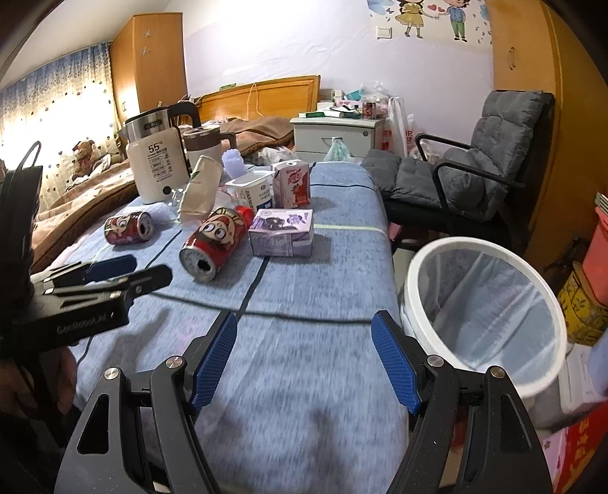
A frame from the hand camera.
Query: What is the depth value of the spot at (309, 145)?
1) 584 mm
2) 1742 mm
3) 338 mm
4) 1008 mm
Result: 4
Query: Which sits further from the lens, the spot at (318, 92) or the spot at (300, 116)?
1) the spot at (318, 92)
2) the spot at (300, 116)
Result: 1
Query: Depth of the spot at (287, 258) from the viewer?
1) 722 mm
2) 1183 mm
3) 441 mm
4) 269 mm
Result: 4
Query: Report the point-to-point distance between the spot at (318, 92) and the spot at (196, 283).
1) 2287 mm
2) 3785 mm
3) 1382 mm
Result: 3
Query: If you measured from the camera, would the spot at (320, 118) or the spot at (196, 283) be closer?
1) the spot at (320, 118)
2) the spot at (196, 283)
Result: 2
Query: Camera distance of the spot at (290, 105)?
1) 666 mm
2) 1270 mm
Result: 2
Query: Not the pixel distance, the real one: how far is the spot at (300, 116) from the spot at (320, 118)?
1) 360 mm
2) 196 mm
3) 106 mm
Result: 3
